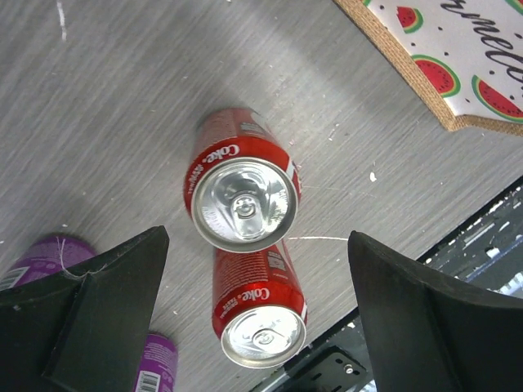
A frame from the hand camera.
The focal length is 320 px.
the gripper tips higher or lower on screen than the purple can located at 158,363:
higher
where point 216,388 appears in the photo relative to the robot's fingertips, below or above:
below
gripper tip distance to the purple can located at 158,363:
230 mm
